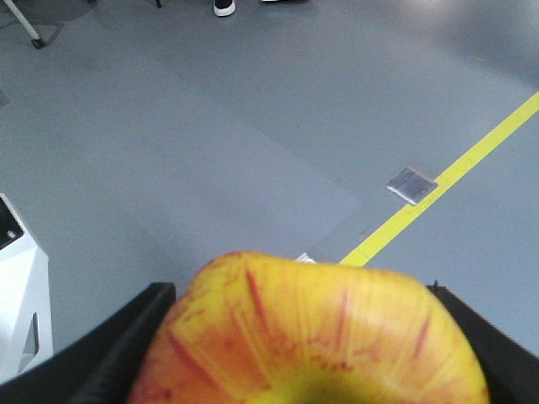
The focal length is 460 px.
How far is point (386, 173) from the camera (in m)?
1.49
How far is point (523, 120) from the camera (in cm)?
157.3
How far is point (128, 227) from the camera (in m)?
1.47
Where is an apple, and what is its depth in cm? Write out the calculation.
Pixel: (277, 350)
Edge pixels: (150, 347), (469, 347)
Apparent span = 469 - 150 = 319 px
Real span ~ 6.0 cm
Depth = focal length * real span / apparent span = 460 * 6.0 / 319 = 8.7 cm
